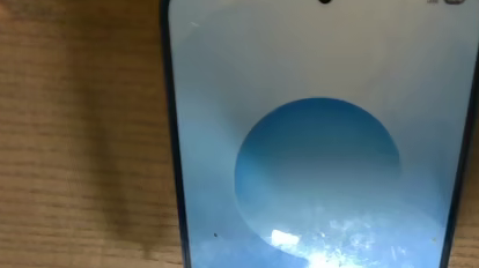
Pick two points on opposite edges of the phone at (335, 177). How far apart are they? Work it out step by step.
True span ≈ 7.4 cm
Edge pixels: (176, 177), (461, 177)
Span in the image = 461 - 176 = 285 px
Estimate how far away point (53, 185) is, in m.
0.109
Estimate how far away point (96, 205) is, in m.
0.111
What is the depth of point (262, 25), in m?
0.085
